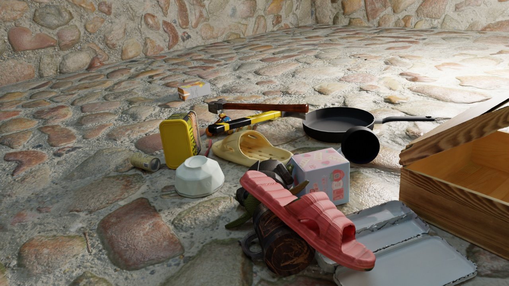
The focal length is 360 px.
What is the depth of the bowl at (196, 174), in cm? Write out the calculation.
Endpoints: (175, 176), (224, 176)
Real size ≈ 11.4 cm
Size in the image = 224 - 175 = 49 px
Distance = focal length · real size / size in the image = 360 · 11.4 / 49 = 83.8 cm
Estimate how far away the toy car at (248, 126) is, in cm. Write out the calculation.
Endpoints: (234, 130), (257, 127)
Real size ≈ 6.8 cm
Size in the image = √((257 - 234)² + (130 - 127)²) = 23 px
Distance = focal length · real size / size in the image = 360 · 6.8 / 23 = 106.4 cm
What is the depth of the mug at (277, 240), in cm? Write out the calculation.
Endpoints: (252, 215), (309, 264)
Real size ≈ 12.4 cm
Size in the image = √((309 - 252)² + (264 - 215)²) = 75 px
Distance = focal length · real size / size in the image = 360 · 12.4 / 75 = 59.5 cm
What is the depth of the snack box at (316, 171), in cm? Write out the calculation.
Endpoints: (291, 175), (349, 175)
Real size ≈ 11.7 cm
Size in the image = 349 - 291 = 58 px
Distance = focal length · real size / size in the image = 360 · 11.7 / 58 = 72.6 cm
